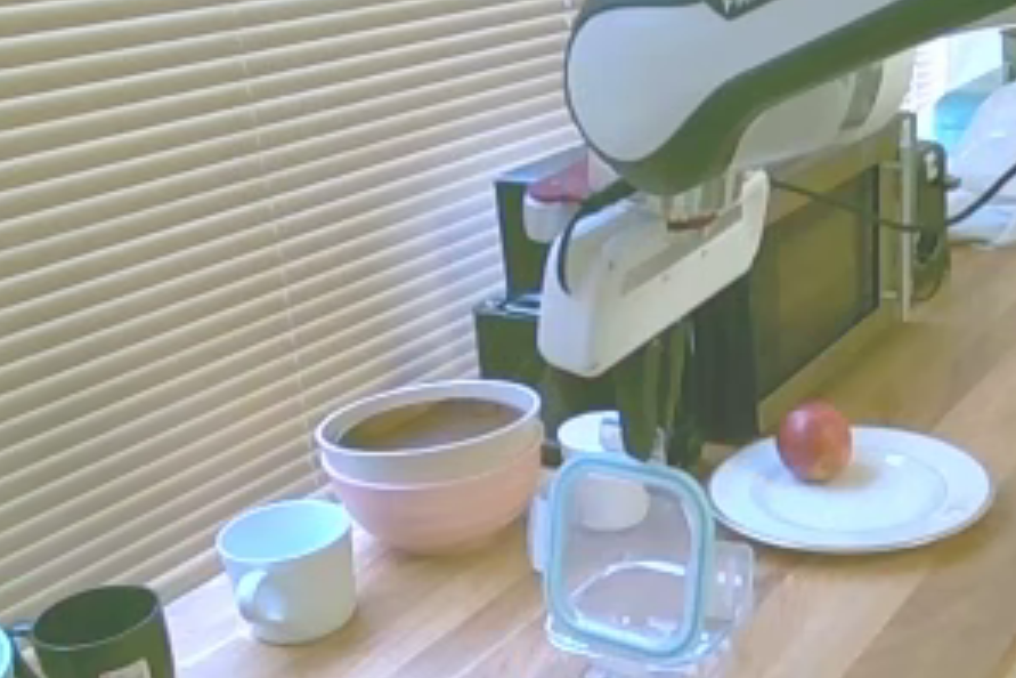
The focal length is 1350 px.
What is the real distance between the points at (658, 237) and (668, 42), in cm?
18.9
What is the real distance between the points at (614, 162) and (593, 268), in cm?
10.7
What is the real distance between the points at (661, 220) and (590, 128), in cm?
14.7
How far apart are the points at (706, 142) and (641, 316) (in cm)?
19.4
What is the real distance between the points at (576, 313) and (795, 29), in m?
0.228
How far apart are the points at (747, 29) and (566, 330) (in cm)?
22.4
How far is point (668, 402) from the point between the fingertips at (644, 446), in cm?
3.6
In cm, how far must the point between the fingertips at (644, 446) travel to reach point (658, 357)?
7.4
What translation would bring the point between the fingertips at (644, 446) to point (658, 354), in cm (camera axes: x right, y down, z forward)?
0.9, -5.2, -5.5
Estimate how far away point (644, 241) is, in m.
0.726
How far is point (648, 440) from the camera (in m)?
0.842
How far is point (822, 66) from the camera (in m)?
0.519
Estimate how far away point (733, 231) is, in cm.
81.7
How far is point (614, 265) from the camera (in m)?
0.706
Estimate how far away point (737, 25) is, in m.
0.533
